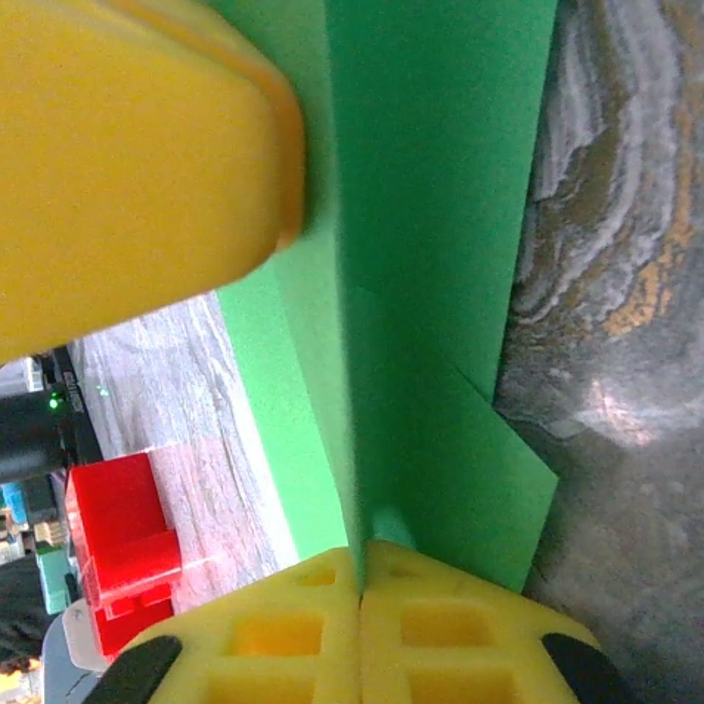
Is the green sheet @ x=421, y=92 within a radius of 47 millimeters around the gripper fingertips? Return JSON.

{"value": false}

